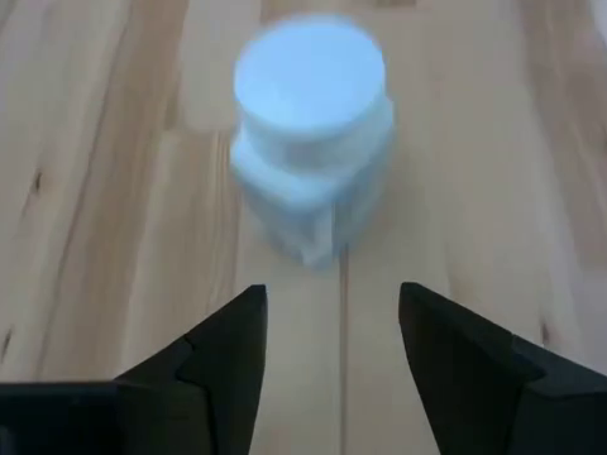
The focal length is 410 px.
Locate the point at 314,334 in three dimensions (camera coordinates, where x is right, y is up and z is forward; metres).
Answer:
(0.004, -0.041, 0.158)

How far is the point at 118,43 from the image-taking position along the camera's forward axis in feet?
0.75

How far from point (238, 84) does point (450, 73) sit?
140 millimetres

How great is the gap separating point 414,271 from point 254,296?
89mm

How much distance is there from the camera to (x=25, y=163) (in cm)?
20.0

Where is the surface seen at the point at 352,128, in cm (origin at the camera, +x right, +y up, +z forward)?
(1.2, 2.4, 10.1)

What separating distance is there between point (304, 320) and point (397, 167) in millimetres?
80

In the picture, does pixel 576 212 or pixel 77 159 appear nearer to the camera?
pixel 576 212

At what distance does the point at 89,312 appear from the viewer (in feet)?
0.55

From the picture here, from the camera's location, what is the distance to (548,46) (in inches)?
8.20

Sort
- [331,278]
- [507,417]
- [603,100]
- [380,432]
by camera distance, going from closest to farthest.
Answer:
[507,417] → [380,432] → [331,278] → [603,100]

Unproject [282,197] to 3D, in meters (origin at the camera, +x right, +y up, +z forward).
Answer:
(-0.006, 0.008, 0.115)

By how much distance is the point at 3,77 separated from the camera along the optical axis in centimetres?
22.5

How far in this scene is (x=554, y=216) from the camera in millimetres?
172

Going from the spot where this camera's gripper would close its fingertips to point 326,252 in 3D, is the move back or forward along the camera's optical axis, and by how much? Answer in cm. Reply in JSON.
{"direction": "forward", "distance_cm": 5.0}

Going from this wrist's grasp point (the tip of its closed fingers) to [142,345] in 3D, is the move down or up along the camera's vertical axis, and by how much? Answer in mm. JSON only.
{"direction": "down", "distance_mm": 27}

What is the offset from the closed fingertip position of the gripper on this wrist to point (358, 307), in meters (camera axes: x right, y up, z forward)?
(0.014, -0.011, 0.052)

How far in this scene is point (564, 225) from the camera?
0.557 ft

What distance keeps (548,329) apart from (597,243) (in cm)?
4.3

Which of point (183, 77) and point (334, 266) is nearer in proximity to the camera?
point (334, 266)

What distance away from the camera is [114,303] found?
168 mm

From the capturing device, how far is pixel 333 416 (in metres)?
0.15

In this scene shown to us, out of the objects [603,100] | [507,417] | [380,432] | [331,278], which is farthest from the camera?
[603,100]

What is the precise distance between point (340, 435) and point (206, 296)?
0.07 meters

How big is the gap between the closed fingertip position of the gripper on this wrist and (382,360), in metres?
0.06

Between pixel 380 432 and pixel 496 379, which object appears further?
pixel 380 432
